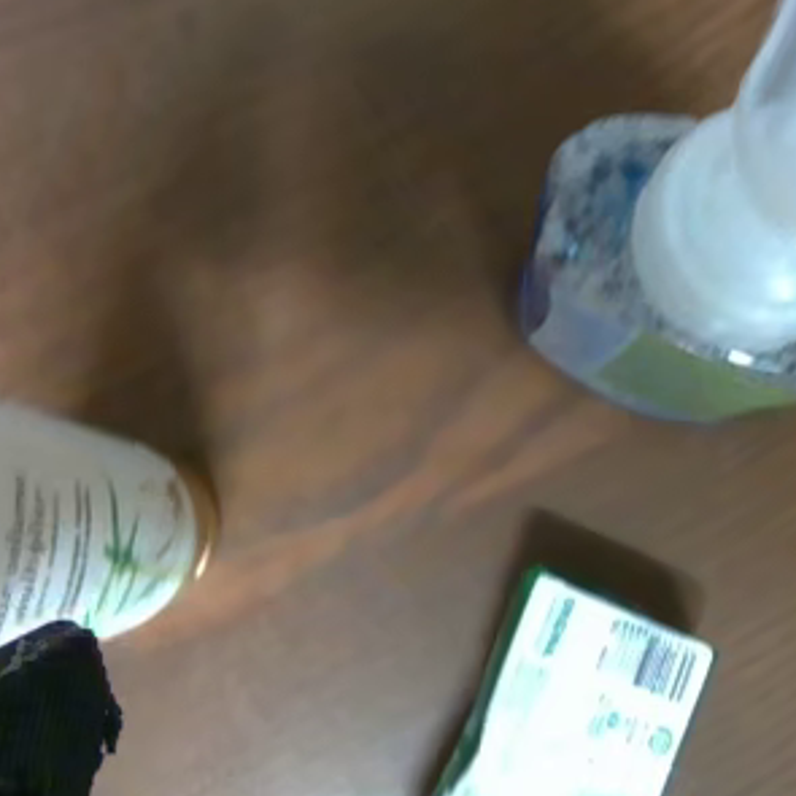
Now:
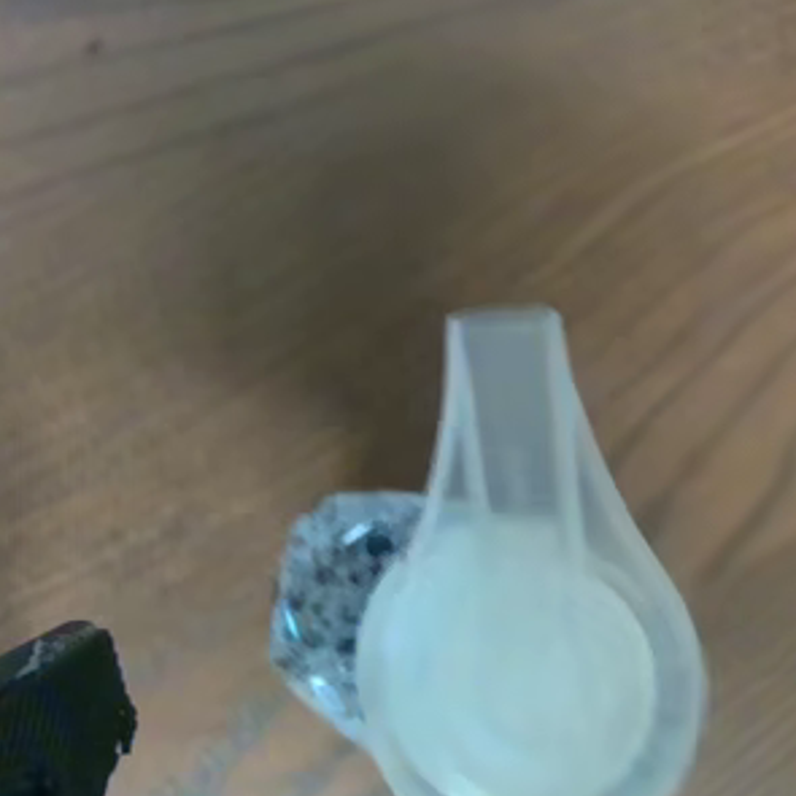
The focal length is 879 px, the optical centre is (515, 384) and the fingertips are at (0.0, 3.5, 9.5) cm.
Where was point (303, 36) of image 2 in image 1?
out of view
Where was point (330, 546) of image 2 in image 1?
[594, 165]
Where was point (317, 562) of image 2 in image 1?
[587, 178]
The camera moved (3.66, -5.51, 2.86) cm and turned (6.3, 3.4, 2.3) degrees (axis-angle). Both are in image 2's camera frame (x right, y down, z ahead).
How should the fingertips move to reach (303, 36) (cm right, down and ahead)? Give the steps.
Match in image 1: out of view, so can't triangulate
Depth by eye ~ 28.9 cm
Right of the camera = (x - centre x) * depth / focal length = (303 - 515) * 28.9 / 879 = -7.0 cm
Down from the camera = (y - centre y) * depth / focal length = (36 - 384) * 28.9 / 879 = -11.4 cm
From the fingertips = (right, down, depth) - fingertips = (-7.0, -11.4, 28.9) - (0.0, 3.5, 9.5) = (-7.0, -14.9, 19.4) cm
Between the fingers? no
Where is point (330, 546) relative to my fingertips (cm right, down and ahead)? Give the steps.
Match in image 1: (594, 165)
Lens distortion: small
With the camera's turn undone = (594, 165) rotated by (-6.3, -3.4, -2.3) degrees = (534, 264)
Shift in y = 264 - 546 = -282 px
Pixels from centre = 264 - 384 = -120 px
Depth = (focal length * move down - pixels from centre * move ahead) / shift = (879 * (-5.51) - (-120) * 2.86) / (-282) = (-4843.29 - (-343.2)) / (-282) = -4500.09 / (-282) = 16.0 cm
Right of the camera = (x - centre x) * depth / focal length = (330 - 515) * 16.0 / 879 = -3.4 cm
Down from the camera = (y - centre y) * depth / focal length = (546 - 384) * 16.0 / 879 = 2.9 cm
From the fingertips = (right, down, depth) - fingertips = (-3.4, 2.9, 16.0) - (0.0, 3.5, 9.5) = (-3.4, -0.6, 6.5) cm
Between the fingers? no
